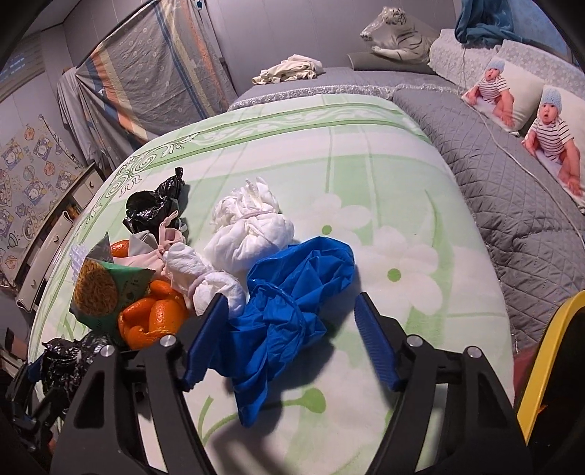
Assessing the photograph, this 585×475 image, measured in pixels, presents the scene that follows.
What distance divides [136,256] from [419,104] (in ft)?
3.330

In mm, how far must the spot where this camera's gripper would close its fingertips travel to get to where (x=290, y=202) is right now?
108

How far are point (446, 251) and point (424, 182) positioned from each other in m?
0.086

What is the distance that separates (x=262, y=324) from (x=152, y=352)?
60 millimetres

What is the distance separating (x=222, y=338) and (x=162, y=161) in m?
0.418

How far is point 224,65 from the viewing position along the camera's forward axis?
1.593 metres

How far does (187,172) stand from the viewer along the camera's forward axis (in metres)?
0.320

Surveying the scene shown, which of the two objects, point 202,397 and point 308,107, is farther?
point 308,107

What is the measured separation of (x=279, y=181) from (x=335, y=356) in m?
0.183

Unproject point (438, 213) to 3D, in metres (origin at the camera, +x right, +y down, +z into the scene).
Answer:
(0.126, -0.020, 0.163)

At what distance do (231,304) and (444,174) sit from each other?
0.260m

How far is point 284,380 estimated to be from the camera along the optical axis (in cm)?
10.9

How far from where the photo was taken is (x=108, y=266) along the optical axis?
127 millimetres

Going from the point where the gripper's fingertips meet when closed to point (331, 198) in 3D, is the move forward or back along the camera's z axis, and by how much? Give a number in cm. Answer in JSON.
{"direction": "forward", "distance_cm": 7.0}

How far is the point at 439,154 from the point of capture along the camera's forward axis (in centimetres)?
27.0

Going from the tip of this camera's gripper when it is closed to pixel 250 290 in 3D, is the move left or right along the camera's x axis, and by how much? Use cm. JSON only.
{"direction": "left", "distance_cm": 2.6}

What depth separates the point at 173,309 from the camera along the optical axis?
130 millimetres

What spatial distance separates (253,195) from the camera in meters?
0.189

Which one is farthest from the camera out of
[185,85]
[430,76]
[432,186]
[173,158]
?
[185,85]

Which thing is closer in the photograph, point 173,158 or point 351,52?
point 173,158

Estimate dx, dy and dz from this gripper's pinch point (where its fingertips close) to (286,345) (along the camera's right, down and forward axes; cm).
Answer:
(-0.4, 1.6, -2.9)

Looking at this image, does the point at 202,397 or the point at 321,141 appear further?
the point at 321,141

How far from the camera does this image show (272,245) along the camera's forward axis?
0.153m

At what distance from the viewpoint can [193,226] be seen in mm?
228

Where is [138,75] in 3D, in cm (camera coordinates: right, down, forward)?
(-135.4, -142.4, 122.2)

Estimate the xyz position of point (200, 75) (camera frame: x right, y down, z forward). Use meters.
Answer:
(-0.723, -1.274, 1.308)

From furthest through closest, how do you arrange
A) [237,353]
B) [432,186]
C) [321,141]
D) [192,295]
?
[321,141], [432,186], [192,295], [237,353]
